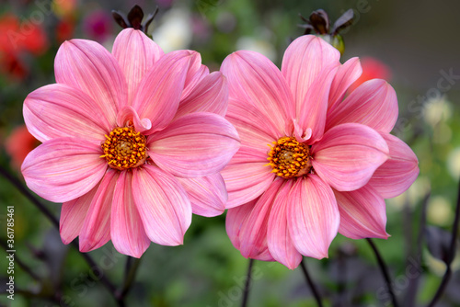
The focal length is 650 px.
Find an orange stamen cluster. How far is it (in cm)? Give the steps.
Location: (124, 148)
Endpoints: (102, 150), (145, 147)
Apparent size = √((145 - 102)² + (150 - 147)²) = 43 px
Physical size ≈ 1.8 cm
Distance from the camera = focal length × physical size / apparent size = 650 × 1.8 / 43 = 27.2 cm
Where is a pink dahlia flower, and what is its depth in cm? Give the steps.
Location: (309, 153)
Endpoints: (296, 266), (311, 36)
Apparent size = √((311 - 296)² + (266 - 36)²) = 230 px
Physical size ≈ 9.7 cm
Distance from the camera = focal length × physical size / apparent size = 650 × 9.7 / 230 = 27.4 cm
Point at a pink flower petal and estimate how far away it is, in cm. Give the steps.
Location: (194, 145)
Endpoints: (148, 153), (237, 136)
Apparent size = √((237 - 148)² + (153 - 136)²) = 91 px
Physical size ≈ 3.6 cm
Distance from the camera = focal length × physical size / apparent size = 650 × 3.6 / 91 = 25.7 cm
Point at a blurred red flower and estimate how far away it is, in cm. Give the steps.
Location: (19, 145)
Endpoints: (14, 166), (25, 125)
Apparent size = √((25 - 14)² + (166 - 125)²) = 42 px
Physical size ≈ 4.0 cm
Distance from the camera = focal length × physical size / apparent size = 650 × 4.0 / 42 = 61.9 cm
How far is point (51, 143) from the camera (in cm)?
26.0
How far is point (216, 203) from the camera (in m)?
0.261
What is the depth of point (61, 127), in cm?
26.8
